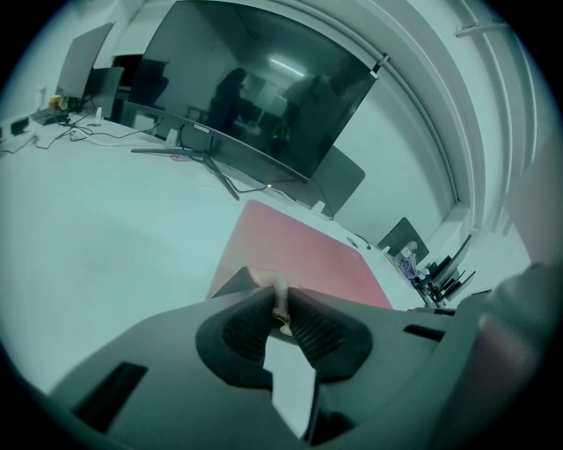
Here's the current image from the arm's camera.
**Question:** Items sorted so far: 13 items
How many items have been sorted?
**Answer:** 13 items have been sorted so far.

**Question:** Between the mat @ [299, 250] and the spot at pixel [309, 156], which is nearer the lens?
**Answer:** Pretty sure it's the mat @ [299, 250].

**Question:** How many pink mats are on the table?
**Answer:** One

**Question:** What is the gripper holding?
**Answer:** A small, thin, pale object

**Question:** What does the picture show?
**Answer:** A fisheye view of a gripper over a white table with a pink mat, a large dark monitor and some cables.

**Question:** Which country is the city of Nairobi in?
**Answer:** Nairobi is in Kenya.

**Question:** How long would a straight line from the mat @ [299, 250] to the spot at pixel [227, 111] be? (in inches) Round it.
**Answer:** It comes to 14 in.

